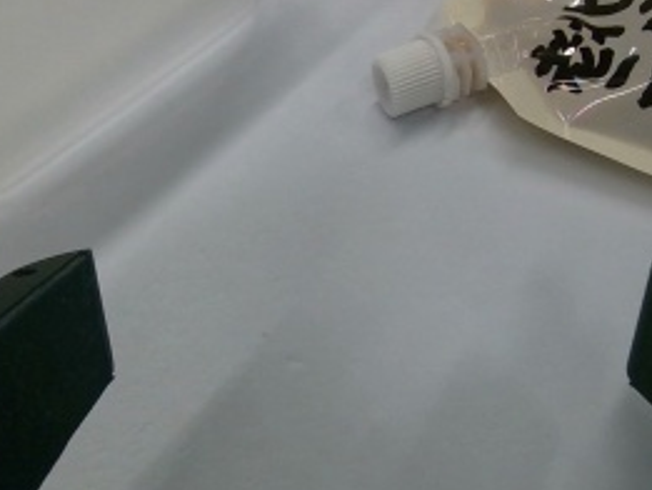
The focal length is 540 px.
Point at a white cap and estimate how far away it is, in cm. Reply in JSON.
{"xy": [415, 76], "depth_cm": 14.3}
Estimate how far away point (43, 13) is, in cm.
13.6
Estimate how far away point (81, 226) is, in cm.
15.1
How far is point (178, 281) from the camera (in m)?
0.139
